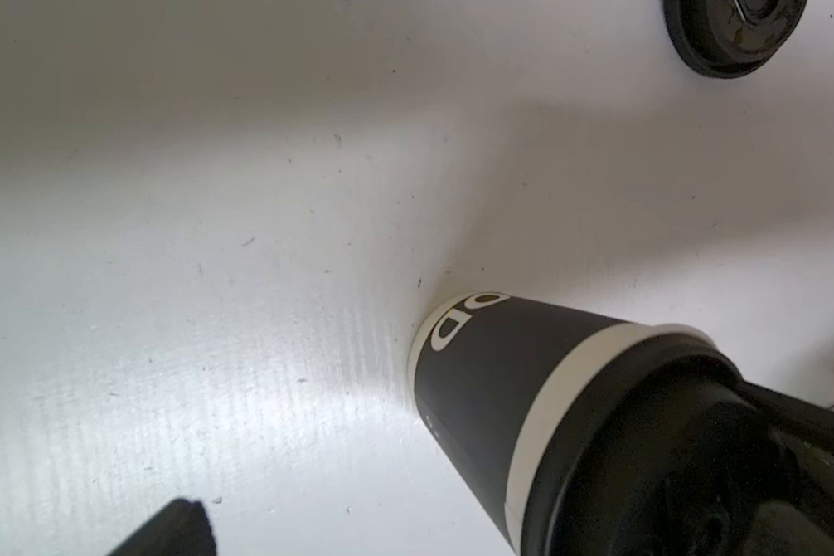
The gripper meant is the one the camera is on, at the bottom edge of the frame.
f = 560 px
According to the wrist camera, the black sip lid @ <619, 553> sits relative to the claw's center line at 4.3 centimetres down.
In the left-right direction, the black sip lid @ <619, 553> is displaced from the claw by 3.5 centimetres to the right.
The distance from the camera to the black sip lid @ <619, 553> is 13.8 centimetres.
